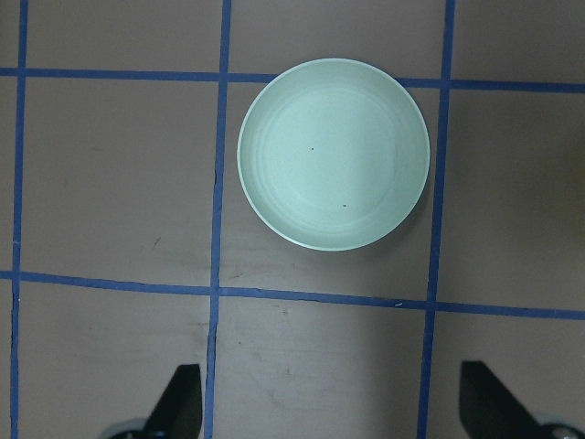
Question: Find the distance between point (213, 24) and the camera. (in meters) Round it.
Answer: 0.47 meters

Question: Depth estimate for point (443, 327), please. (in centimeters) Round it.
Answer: 46 centimeters

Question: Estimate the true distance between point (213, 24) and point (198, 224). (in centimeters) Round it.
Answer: 22 centimeters

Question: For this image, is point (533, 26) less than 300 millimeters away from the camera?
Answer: no

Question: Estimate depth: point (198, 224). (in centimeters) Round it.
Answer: 48 centimeters

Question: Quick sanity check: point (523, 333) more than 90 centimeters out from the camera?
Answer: no

